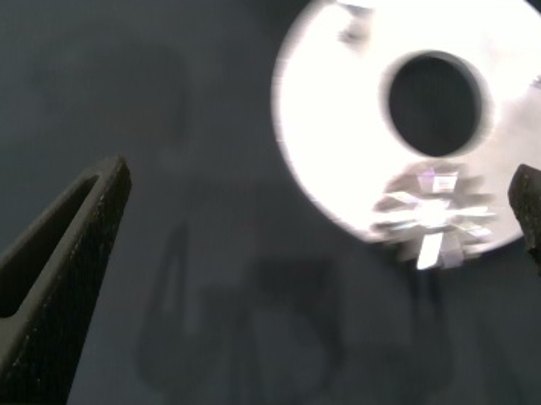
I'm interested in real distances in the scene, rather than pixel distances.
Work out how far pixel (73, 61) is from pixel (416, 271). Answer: 0.17 meters
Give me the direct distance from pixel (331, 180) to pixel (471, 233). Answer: 0.06 meters
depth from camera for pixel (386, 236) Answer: 0.20 meters
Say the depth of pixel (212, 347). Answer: 0.20 meters
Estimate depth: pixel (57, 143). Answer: 0.21 meters
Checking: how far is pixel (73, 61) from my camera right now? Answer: 0.21 meters
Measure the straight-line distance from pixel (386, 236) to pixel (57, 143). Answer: 0.14 meters
